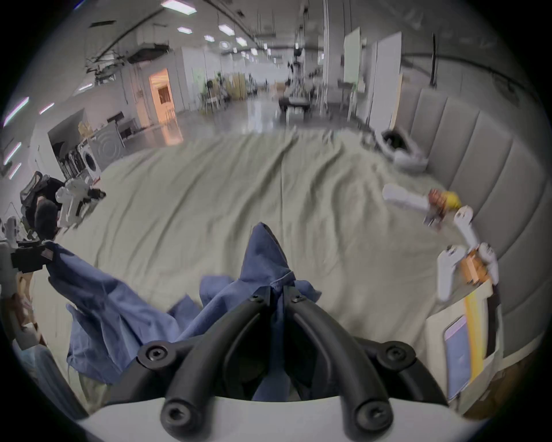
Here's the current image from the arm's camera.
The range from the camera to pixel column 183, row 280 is 23.2 centimetres.
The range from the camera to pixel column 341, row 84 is 232.8 centimetres.
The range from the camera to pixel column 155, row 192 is 40.7 centimetres.
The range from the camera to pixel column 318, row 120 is 277.9 centimetres.
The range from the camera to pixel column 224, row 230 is 30.2 centimetres.
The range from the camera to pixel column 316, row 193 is 36.6 centimetres.
